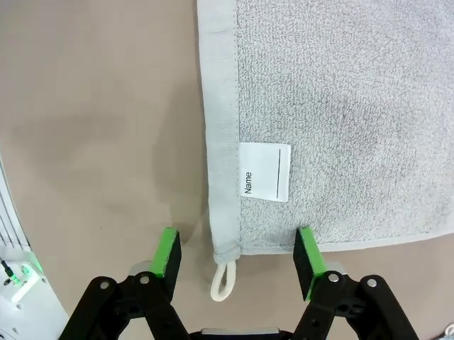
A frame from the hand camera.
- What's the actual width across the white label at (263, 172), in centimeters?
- Approx. 2.7 centimeters
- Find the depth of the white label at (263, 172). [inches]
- Approx. 5.4 inches
